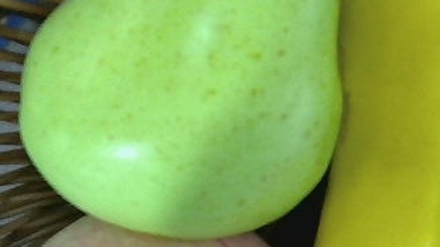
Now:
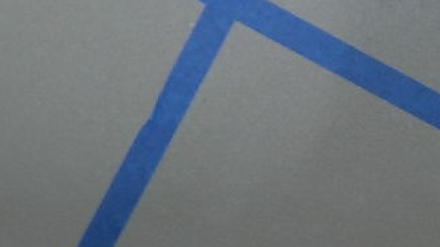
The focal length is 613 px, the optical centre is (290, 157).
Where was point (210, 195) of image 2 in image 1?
out of view
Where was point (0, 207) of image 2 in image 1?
out of view
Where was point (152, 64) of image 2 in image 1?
out of view
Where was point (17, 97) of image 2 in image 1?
out of view
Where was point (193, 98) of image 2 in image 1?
out of view
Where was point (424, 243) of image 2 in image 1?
out of view
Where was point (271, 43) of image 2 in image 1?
out of view
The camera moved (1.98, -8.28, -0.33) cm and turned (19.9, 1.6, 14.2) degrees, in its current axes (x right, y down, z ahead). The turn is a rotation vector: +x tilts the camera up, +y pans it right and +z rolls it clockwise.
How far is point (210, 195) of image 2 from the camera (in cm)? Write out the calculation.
In image 1: out of view, so can't triangulate
Depth by eye ≈ 18.9 cm
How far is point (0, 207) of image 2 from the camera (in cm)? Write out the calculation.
In image 1: out of view, so can't triangulate
Depth by eye ≈ 18.7 cm
